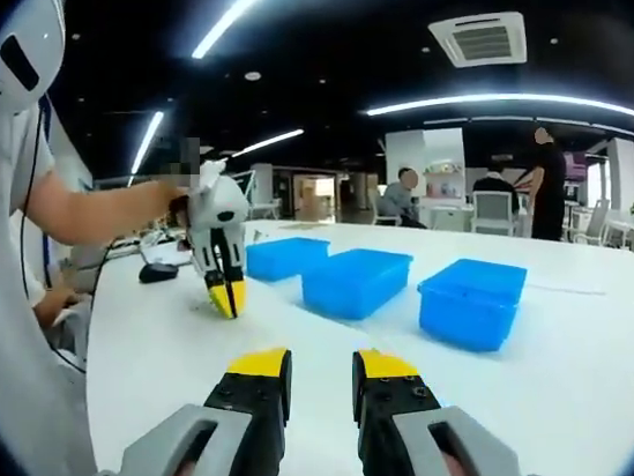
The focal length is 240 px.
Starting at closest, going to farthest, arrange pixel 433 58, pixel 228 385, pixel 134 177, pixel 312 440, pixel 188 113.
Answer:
pixel 228 385 → pixel 312 440 → pixel 433 58 → pixel 188 113 → pixel 134 177

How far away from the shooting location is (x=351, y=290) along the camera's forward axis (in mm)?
297

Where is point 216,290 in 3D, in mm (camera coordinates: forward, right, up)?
(297, -133, -69)

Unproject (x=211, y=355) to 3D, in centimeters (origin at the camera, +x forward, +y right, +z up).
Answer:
(22.3, -11.3, -12.6)

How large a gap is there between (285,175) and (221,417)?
4.856 m

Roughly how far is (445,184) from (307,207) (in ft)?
8.420

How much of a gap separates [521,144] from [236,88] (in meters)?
5.312

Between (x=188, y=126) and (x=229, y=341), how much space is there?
493.9 centimetres

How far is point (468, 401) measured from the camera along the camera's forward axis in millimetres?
135

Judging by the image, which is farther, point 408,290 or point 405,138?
point 405,138

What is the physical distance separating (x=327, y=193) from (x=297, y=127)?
146.3cm

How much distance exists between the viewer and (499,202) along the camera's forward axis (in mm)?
1933

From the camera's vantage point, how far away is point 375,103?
3567 mm

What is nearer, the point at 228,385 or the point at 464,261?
the point at 228,385

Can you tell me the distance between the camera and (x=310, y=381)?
18.9 centimetres

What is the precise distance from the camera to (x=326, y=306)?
331 mm

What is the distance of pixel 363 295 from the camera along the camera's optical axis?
0.968 ft

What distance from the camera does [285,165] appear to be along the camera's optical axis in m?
4.704

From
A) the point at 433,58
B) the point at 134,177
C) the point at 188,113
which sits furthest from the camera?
the point at 134,177

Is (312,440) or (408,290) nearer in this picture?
(312,440)

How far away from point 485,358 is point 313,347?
7.28 inches

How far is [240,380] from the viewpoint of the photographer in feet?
0.239

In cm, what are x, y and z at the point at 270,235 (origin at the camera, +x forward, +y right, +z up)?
(103.3, -19.8, 1.2)
